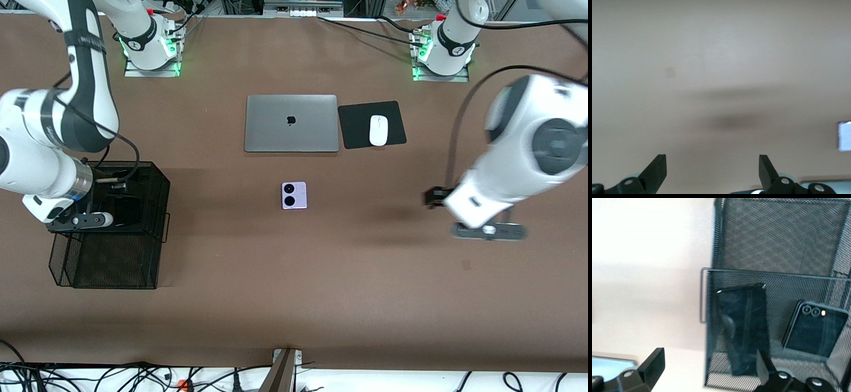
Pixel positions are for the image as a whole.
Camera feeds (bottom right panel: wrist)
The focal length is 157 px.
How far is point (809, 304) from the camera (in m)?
0.221
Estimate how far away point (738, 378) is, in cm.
27.5
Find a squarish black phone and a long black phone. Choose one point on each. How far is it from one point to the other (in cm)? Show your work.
Squarish black phone: at (815, 329), depth ≈ 22.9 cm
Long black phone: at (744, 327), depth ≈ 24.5 cm
Difference across the image ≈ 10.2 cm
Depth difference = 24.5 − 22.9 = 1.6 cm
Straight-line distance = √(difference across the image² + depth difference²) = √(10.2² + 1.6²) = 10.3 cm
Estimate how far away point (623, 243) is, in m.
0.362
